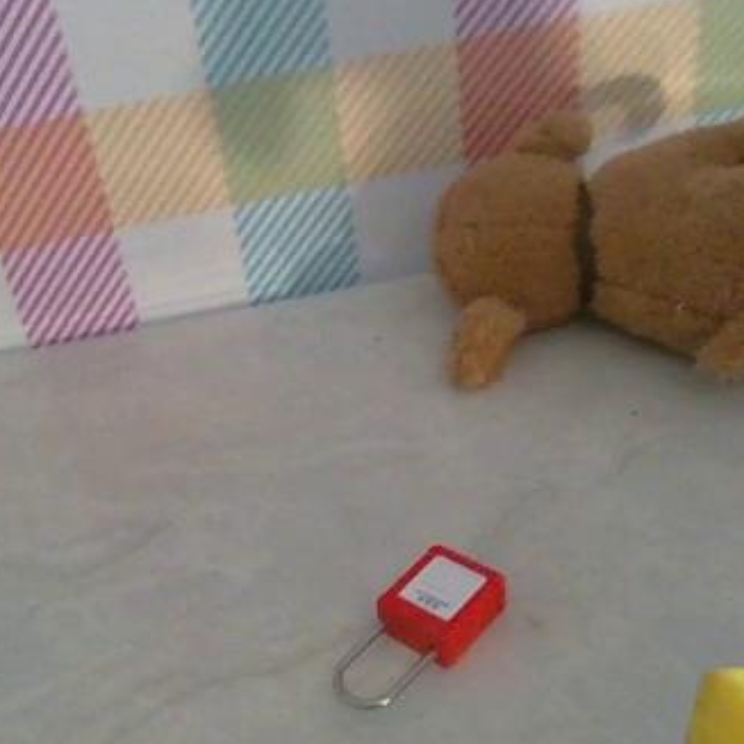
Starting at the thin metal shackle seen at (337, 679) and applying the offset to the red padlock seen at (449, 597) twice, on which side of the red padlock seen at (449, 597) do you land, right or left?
right
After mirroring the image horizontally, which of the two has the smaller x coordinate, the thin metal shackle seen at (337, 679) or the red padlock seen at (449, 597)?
the red padlock
